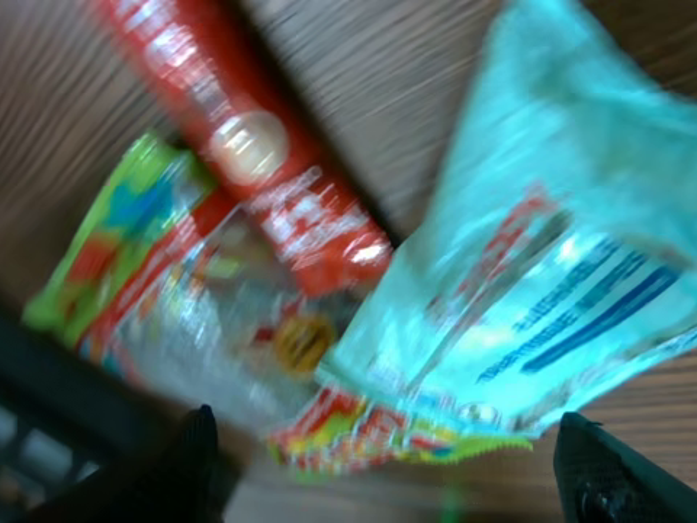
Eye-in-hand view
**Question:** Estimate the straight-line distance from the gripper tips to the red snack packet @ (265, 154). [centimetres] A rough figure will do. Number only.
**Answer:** 7

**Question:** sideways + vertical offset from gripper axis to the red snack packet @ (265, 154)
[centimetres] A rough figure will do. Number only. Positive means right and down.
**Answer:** (-3, -5)

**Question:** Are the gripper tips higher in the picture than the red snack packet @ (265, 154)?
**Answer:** no

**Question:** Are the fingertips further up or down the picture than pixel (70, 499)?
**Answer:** up

